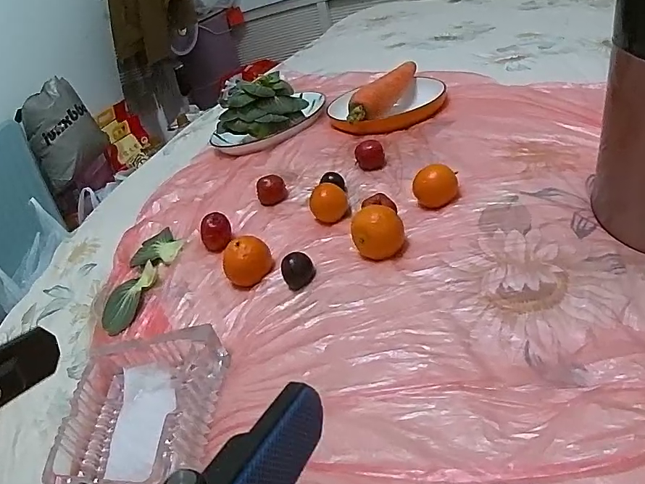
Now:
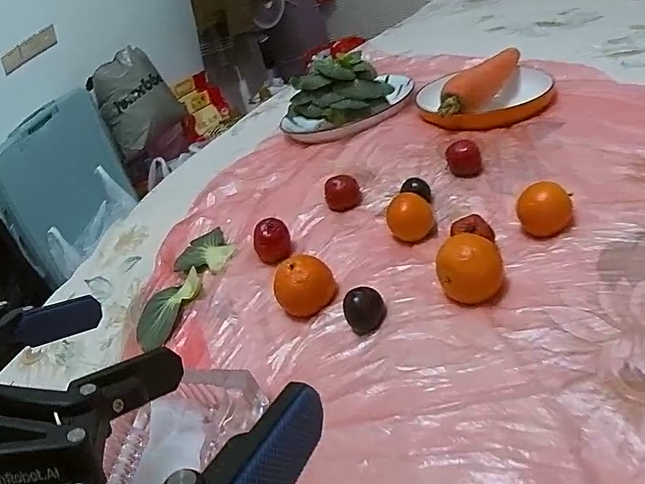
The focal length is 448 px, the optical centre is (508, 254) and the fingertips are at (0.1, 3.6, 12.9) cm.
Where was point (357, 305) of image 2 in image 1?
[293, 265]
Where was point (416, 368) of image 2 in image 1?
[342, 304]
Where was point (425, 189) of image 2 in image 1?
[340, 180]
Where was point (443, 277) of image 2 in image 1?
[357, 240]
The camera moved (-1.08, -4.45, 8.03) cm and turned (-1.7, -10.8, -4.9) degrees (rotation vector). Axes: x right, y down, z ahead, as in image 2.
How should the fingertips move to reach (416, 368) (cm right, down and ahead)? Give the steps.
Same point in image 1: (342, 304)
Lens distortion: small
With the camera's turn undone = (342, 304) rotated by (1.7, 10.8, 4.9) degrees = (430, 278)
Parallax in y = 278 - 368 = -90 px
Pixels from centre = 278 - 254 = 24 px
Depth = (focal length * move down - pixels from centre * move ahead) / parallax = (448 * (-4.45) - 24 * 8.03) / (-90) = (-1993.6 - 192.72) / (-90) = -2186.32 / (-90) = 24.3 cm
Right of the camera ~ -5.2 cm
Down from the camera ~ 6.4 cm
From the fingertips = (right, down, depth) - fingertips = (-5.2, 6.4, 24.3) - (0.1, 3.6, 12.9) = (-5.3, 2.8, 11.4) cm
Between the fingers? no
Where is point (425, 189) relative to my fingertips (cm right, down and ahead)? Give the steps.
Same point in image 1: (340, 180)
Lens distortion: too large to triangulate
Depth ~ 36.9 cm
Right of the camera ~ -7.0 cm
Down from the camera ~ -5.5 cm
From the fingertips = (right, down, depth) - fingertips = (-7.0, -5.5, 36.9) - (0.1, 3.6, 12.9) = (-7.1, -9.1, 24.0) cm
Between the fingers? no
